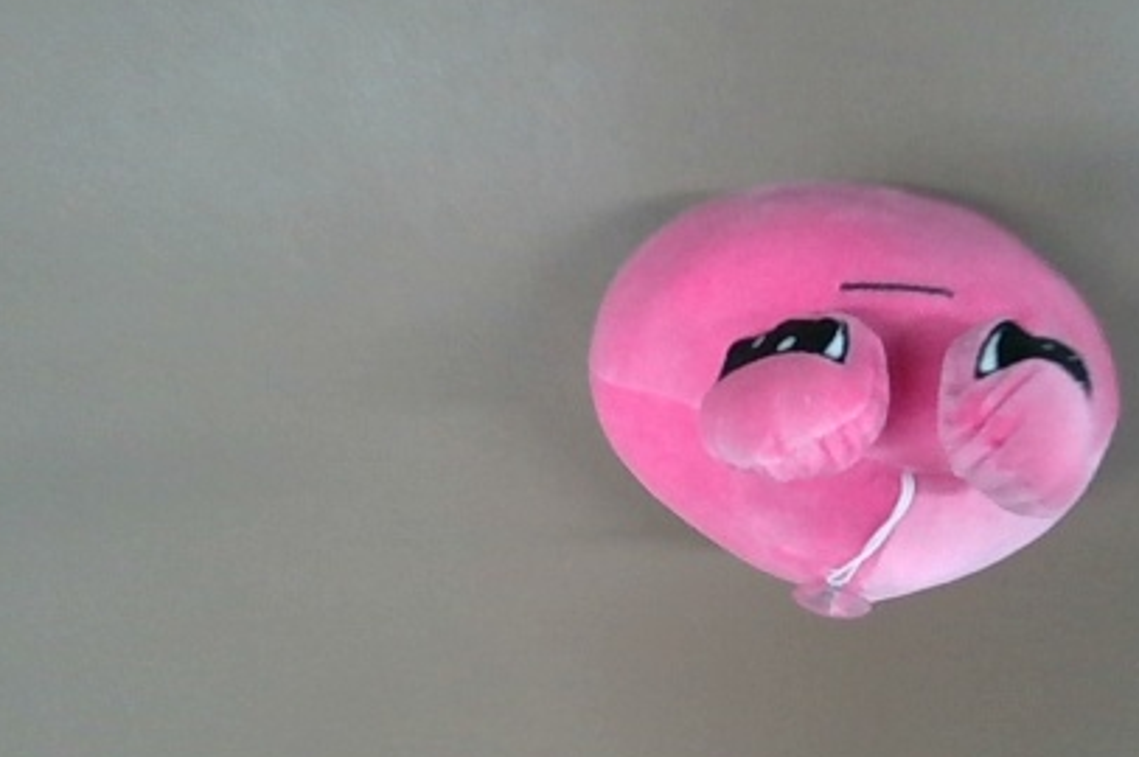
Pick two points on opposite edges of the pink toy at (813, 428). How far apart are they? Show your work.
True size ≈ 14.5 cm
Opposite edges: (721, 545), (983, 216)
Size in the image = √((983 − 721)² + (545 − 216)²) = 421 px
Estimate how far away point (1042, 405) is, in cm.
28.7
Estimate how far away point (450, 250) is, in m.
0.46
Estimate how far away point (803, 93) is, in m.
0.44
